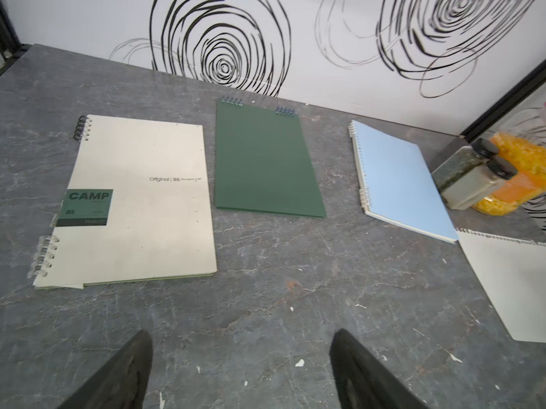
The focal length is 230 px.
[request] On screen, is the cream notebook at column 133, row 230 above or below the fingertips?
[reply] Above.
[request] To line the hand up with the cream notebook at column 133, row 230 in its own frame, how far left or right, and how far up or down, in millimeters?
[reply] Left by 138 mm / down by 67 mm.
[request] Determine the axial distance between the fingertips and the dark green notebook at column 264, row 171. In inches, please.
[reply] 12.9 in.
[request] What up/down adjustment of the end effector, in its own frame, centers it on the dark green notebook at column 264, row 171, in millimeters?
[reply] Down by 43 mm.
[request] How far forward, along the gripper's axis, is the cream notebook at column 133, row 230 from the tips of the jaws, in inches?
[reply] 7.1 in.
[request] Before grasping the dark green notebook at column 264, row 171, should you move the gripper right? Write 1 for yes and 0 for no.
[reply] 1
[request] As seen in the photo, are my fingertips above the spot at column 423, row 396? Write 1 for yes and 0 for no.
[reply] 1.
